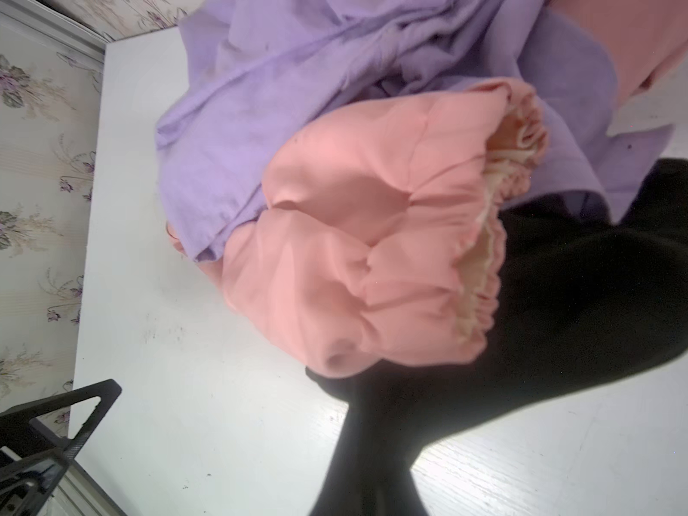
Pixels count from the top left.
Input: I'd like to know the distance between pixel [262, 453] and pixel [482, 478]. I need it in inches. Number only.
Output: 9.4
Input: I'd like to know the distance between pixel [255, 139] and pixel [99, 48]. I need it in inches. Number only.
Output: 24.6
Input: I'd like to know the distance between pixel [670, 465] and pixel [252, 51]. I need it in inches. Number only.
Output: 14.0
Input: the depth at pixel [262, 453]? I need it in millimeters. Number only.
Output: 343
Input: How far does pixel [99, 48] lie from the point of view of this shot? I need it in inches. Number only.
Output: 22.0
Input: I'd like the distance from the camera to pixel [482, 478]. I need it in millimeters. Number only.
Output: 225
